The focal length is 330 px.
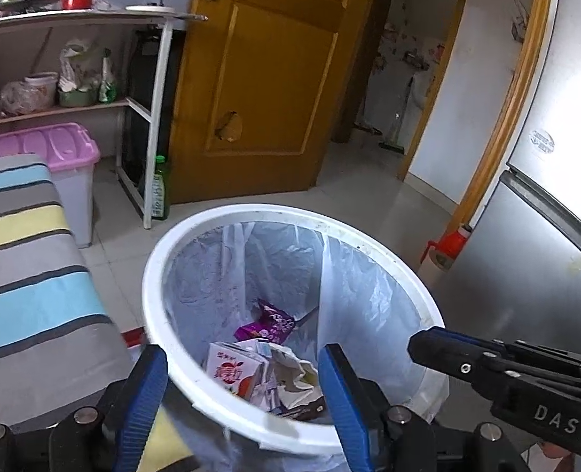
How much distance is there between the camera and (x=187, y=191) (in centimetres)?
124.2

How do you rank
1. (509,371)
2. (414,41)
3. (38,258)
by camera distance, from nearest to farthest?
(509,371), (38,258), (414,41)

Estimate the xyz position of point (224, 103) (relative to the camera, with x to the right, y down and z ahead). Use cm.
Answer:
(-23.1, -49.8, 113.5)

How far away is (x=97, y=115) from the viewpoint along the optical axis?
3.488 feet

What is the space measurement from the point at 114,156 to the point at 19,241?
1242mm

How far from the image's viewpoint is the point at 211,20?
35.53 inches

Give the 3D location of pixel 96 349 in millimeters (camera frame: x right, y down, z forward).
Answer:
(-107, 63, 152)

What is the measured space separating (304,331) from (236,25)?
1.050 metres

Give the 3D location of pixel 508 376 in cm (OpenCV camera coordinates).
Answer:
(9.3, 5.4, 10.5)

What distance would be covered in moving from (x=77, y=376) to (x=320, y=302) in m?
0.261

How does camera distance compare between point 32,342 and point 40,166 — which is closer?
point 32,342

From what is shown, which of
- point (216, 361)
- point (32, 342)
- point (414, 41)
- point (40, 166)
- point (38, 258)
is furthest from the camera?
point (414, 41)

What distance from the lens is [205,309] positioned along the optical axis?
0.993 ft

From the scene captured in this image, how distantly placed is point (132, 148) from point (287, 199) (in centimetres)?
75.3

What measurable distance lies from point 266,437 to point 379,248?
228mm

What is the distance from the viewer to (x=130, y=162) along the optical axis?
118.0 centimetres

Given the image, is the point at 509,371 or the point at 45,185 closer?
the point at 509,371

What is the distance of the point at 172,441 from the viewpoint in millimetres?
128

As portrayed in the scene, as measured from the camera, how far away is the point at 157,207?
3.551 feet

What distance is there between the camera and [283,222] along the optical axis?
339mm

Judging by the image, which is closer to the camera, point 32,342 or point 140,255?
point 32,342

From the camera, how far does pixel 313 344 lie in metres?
0.364

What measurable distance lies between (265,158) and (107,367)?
4.374ft
